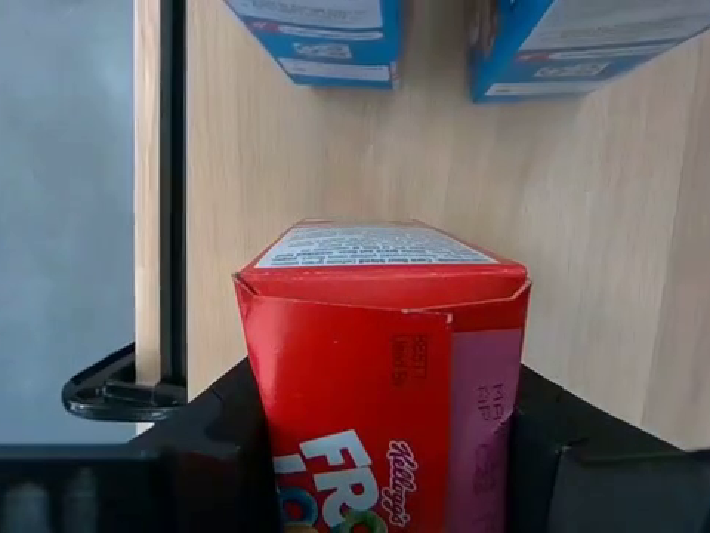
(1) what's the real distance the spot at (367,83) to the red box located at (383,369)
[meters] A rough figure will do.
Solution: Roughly 0.14 m in a straight line.
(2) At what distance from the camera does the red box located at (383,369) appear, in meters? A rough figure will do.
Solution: The camera is 0.06 m from the red box located at (383,369).
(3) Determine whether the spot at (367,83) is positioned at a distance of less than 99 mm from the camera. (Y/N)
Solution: N.
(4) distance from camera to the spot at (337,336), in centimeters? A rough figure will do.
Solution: Estimated at 6 cm.
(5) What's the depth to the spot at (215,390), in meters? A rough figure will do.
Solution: 0.07 m.
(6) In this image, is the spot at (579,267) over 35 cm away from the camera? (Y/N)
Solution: N.
